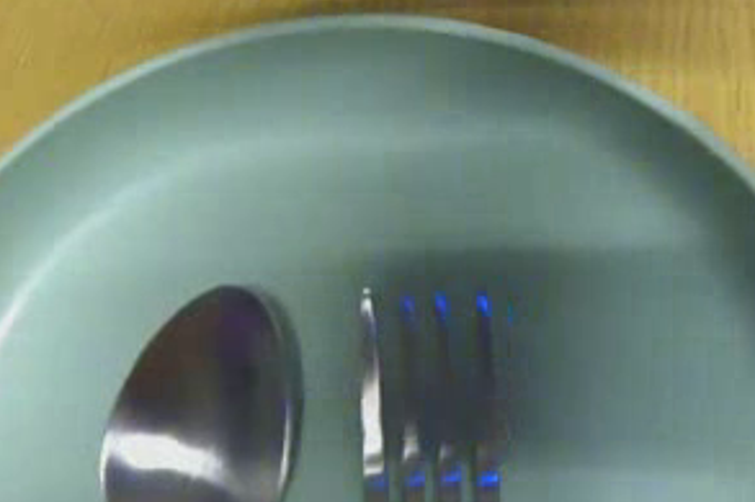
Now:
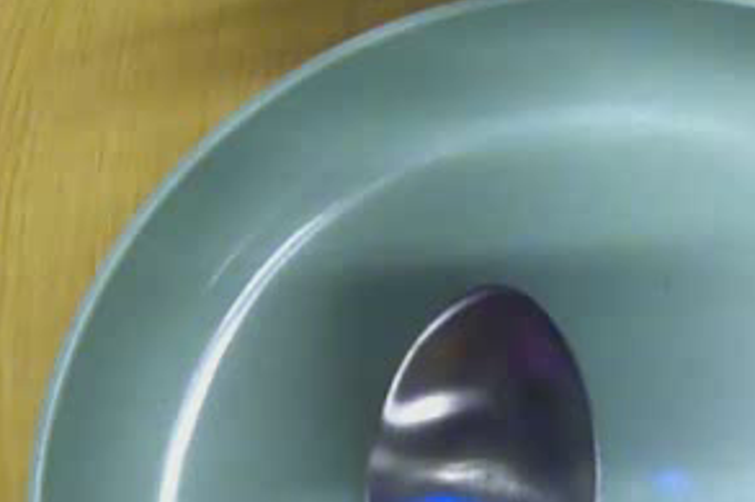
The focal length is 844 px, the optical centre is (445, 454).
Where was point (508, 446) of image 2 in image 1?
[218, 436]
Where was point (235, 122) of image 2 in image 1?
[43, 135]
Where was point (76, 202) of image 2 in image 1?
out of view
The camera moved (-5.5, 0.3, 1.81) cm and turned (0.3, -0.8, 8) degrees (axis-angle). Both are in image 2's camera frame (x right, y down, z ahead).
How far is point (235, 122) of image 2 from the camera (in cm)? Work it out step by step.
Match in image 1: (43, 135)
Lens distortion: too large to triangulate
Depth: about 13.4 cm
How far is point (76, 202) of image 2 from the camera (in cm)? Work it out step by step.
Match in image 1: out of view, so can't triangulate
Depth: about 18.0 cm
